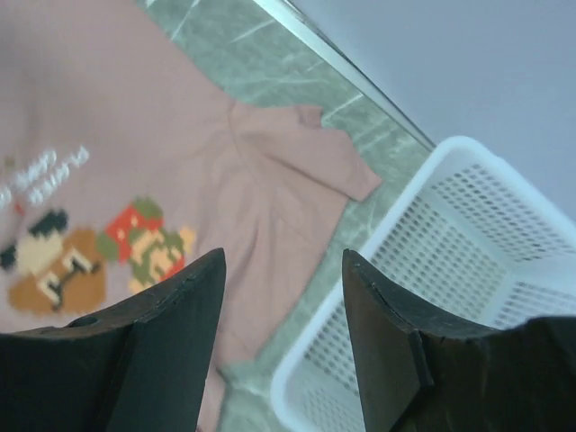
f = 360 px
Input: Should someone behind the camera, looking the same way, grab the basket at (471, 238) with their right or left hand to avoid reaching across their body?
(A) right
(B) left
Output: (A) right
Input: Because of the t-shirt at (137, 170), which side of the frame is the safe lane, left or right?
(A) left
(B) right
Output: (B) right
